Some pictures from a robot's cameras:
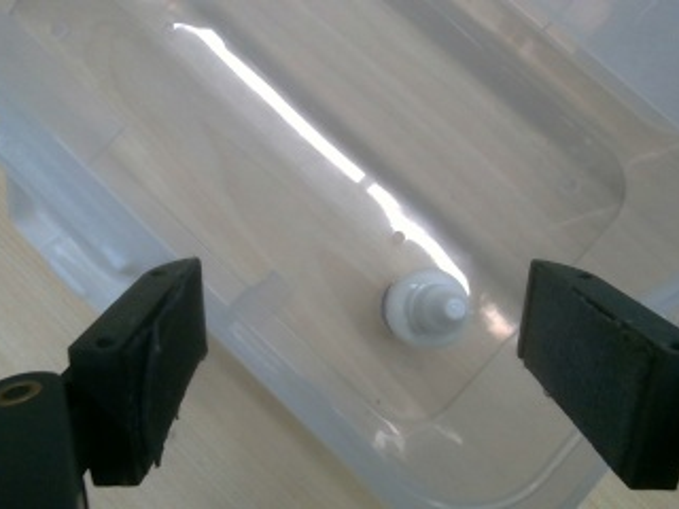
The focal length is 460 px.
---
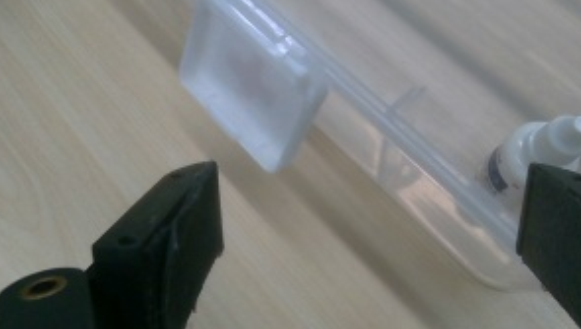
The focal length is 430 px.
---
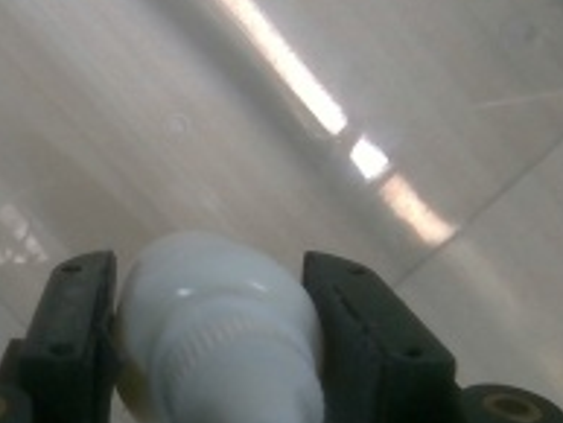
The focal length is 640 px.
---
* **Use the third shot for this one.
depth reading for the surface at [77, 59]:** 16.2 cm
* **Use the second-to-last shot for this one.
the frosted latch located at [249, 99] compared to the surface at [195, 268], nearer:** The surface at [195, 268]
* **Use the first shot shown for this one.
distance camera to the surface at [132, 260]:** 12.8 cm
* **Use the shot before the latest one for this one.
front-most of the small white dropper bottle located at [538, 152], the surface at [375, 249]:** The small white dropper bottle located at [538, 152]
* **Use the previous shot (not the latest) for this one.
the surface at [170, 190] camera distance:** 8.7 cm
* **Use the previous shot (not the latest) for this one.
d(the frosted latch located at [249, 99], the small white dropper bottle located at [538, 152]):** 12.0 cm
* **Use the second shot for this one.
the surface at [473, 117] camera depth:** 23.3 cm
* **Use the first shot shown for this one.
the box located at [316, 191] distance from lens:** 23.3 cm
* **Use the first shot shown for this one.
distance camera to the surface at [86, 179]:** 13.1 cm
